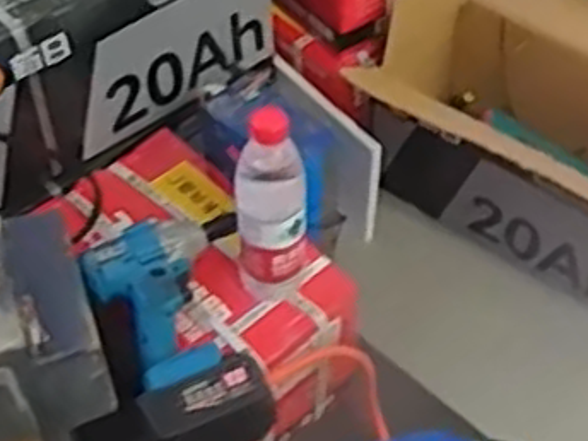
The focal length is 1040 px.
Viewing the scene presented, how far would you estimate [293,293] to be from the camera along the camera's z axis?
1.037 m

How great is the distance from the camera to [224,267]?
1.085 m

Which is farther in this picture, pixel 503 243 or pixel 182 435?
pixel 503 243

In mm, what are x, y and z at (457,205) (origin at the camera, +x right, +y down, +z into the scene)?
(206, -18, 1300)

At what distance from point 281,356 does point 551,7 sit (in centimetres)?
61.6

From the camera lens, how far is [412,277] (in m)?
1.286

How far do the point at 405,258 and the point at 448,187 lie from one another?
0.346ft

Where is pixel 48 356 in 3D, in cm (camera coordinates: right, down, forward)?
(-19.1, 10.6, 82.0)

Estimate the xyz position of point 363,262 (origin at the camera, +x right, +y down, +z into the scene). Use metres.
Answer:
(0.087, 0.053, 1.295)

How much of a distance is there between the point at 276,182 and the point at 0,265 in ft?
0.879

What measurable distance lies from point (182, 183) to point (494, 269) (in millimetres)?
421

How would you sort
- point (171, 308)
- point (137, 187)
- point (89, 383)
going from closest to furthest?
1. point (89, 383)
2. point (171, 308)
3. point (137, 187)

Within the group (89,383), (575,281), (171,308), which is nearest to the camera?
(89,383)

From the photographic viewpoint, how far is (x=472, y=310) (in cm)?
124.8

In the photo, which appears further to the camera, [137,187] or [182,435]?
[137,187]

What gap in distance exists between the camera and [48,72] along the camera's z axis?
1.044m

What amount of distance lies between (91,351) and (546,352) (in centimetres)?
60.8

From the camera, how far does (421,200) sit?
1.338m

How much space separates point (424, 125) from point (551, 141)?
234mm

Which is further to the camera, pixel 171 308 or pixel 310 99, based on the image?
pixel 310 99

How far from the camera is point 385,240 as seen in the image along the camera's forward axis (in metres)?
1.320

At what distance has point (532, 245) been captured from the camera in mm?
1274

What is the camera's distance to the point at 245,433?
2.987 feet
